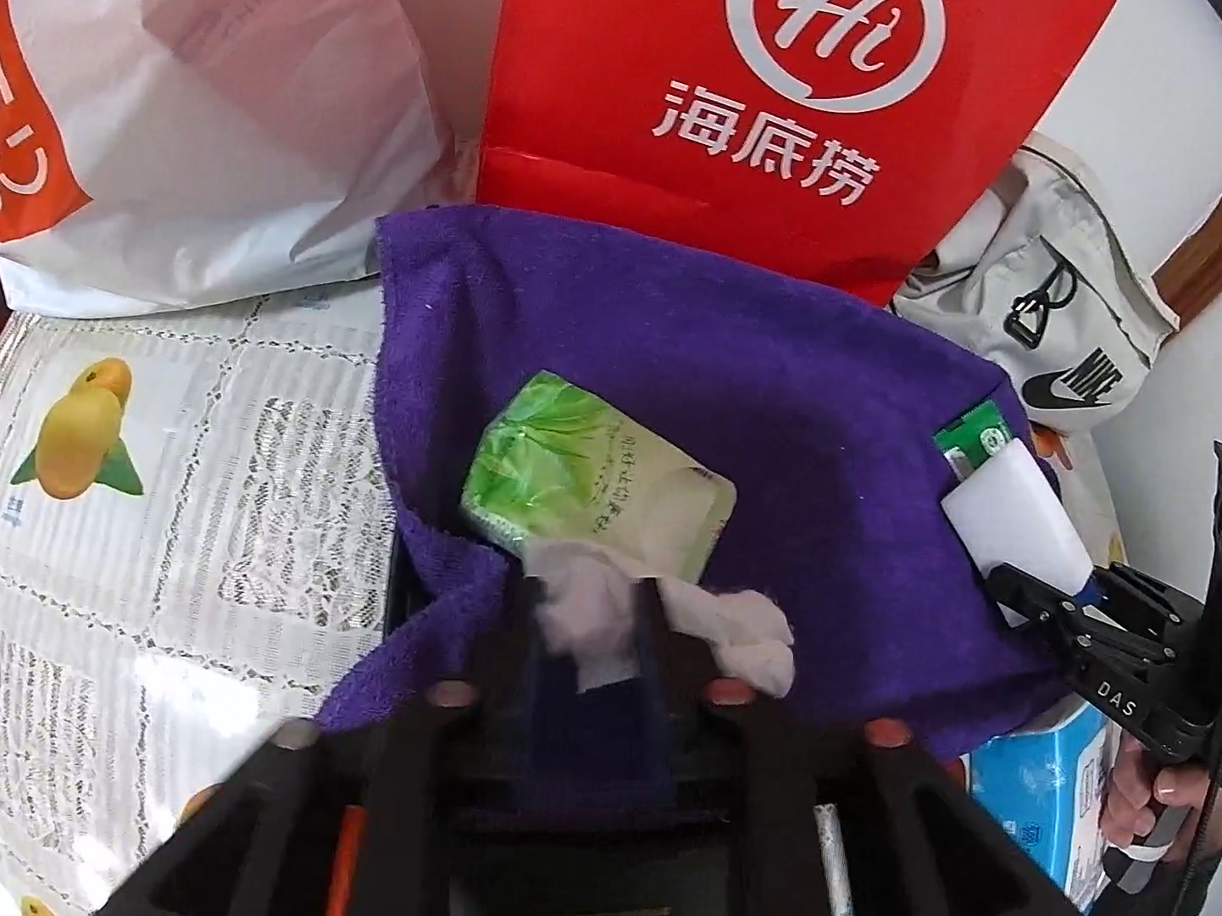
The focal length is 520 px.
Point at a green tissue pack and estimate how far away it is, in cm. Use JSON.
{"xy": [561, 467], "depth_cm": 15.3}
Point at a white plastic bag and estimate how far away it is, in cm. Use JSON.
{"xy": [226, 150], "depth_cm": 10.2}
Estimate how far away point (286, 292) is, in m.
0.186
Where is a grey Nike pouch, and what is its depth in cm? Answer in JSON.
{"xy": [994, 299], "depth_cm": 23.2}
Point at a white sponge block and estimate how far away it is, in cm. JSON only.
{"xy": [1008, 517], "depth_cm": 18.1}
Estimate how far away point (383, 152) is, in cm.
16.1
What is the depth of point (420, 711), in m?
0.073
